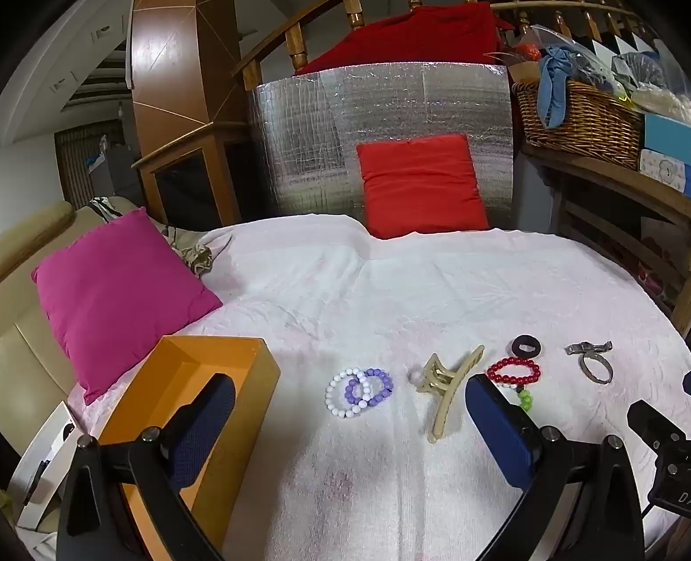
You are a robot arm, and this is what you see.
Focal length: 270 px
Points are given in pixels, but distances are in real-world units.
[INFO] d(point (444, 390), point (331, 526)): 18.1 cm
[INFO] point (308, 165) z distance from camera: 101.1 cm
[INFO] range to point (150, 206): 90.6 cm
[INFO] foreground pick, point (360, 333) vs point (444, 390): Point (444, 390)
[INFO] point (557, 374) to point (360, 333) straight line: 28.8 cm
